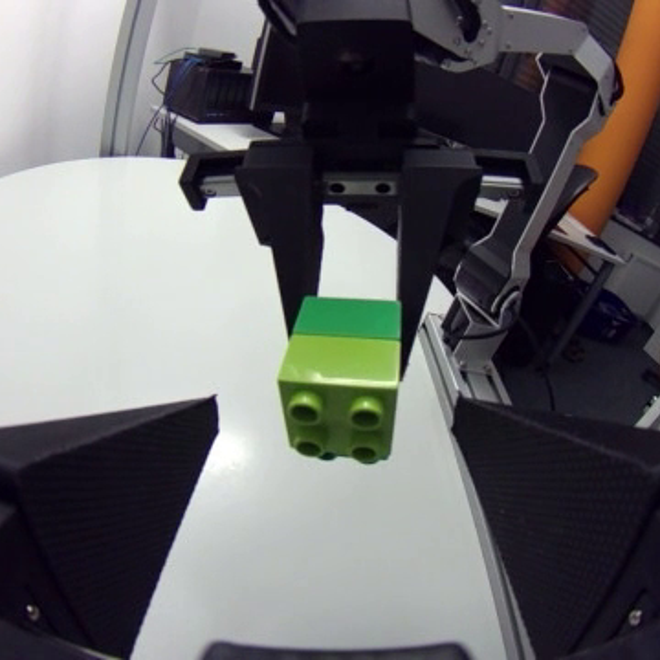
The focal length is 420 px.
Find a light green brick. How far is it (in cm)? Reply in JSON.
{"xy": [338, 393], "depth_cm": 10.3}
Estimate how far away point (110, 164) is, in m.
0.803
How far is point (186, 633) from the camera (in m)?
0.206
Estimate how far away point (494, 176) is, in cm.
17.0
